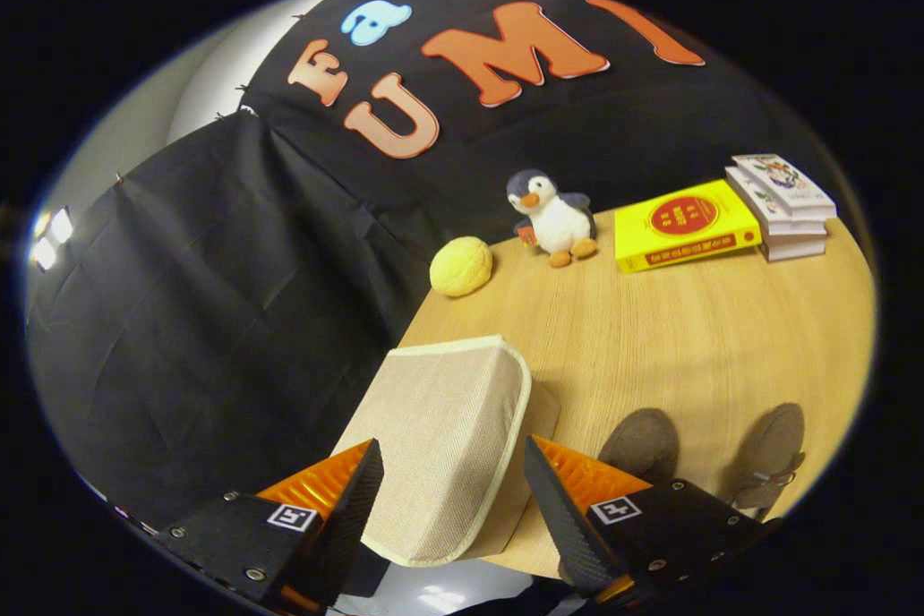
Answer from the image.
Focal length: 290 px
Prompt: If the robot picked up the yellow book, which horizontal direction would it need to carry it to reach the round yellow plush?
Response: left

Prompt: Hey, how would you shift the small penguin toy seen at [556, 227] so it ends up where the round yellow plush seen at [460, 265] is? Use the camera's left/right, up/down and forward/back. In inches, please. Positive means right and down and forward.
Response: (-7.3, 2.5, 5.5)

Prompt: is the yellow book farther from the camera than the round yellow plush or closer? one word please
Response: closer

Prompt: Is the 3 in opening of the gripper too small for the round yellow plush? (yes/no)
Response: Yes

